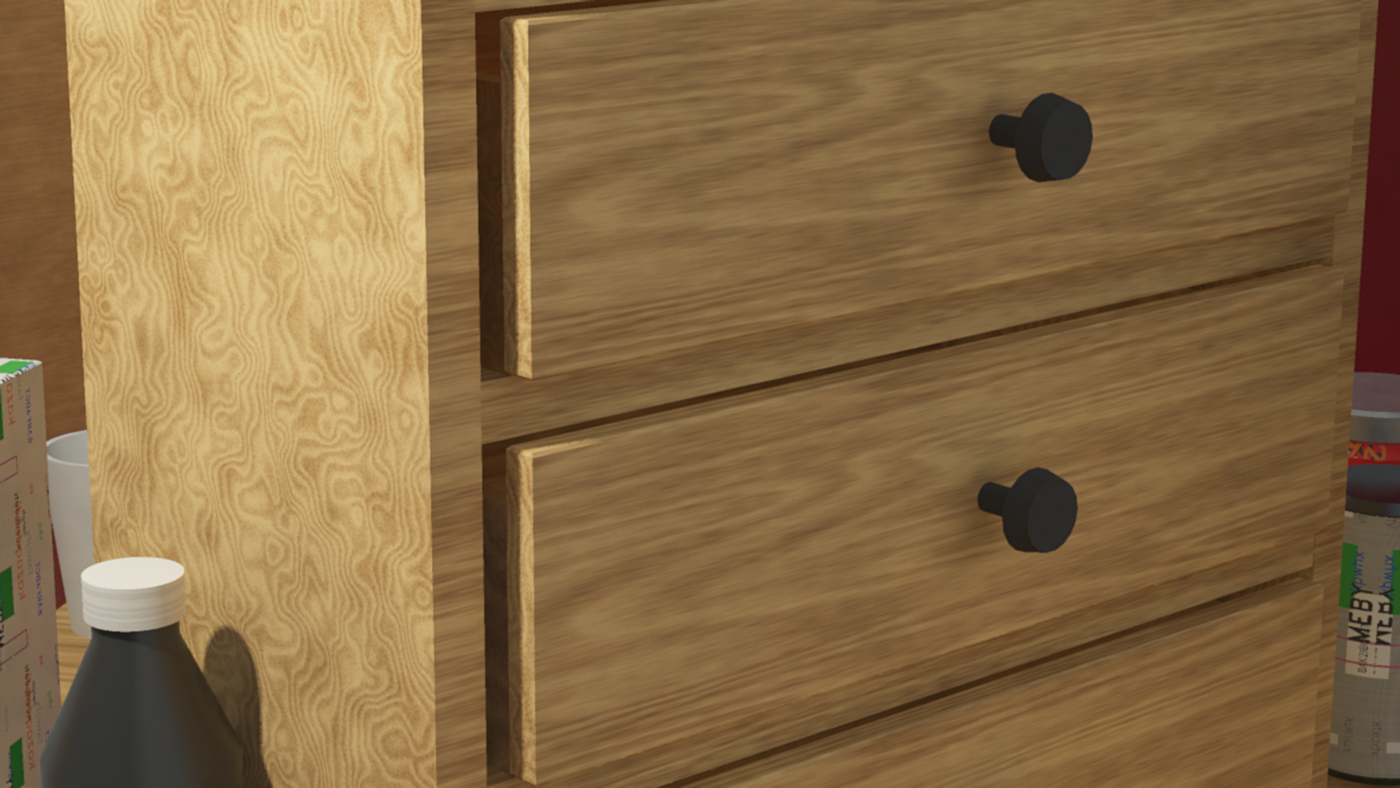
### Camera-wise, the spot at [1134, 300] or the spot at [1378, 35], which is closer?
The spot at [1134, 300]

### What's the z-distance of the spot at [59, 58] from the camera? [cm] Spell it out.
Four hundred thirty-eight centimetres

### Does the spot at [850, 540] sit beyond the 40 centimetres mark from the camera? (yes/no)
Yes

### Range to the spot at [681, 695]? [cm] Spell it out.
Eighty-four centimetres

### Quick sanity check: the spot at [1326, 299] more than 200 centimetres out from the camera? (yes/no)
No

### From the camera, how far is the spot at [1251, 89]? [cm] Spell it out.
Ninety-seven centimetres

